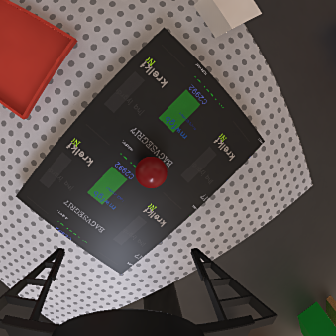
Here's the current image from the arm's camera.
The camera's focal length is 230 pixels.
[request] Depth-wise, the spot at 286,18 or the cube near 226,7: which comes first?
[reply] The cube near 226,7, I think.
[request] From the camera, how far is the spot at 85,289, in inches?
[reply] I'd say 12.3 inches.
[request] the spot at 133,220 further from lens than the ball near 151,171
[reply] yep
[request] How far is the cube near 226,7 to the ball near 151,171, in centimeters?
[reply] Straight line: 18.0 centimeters.
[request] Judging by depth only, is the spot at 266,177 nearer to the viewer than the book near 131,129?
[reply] nope
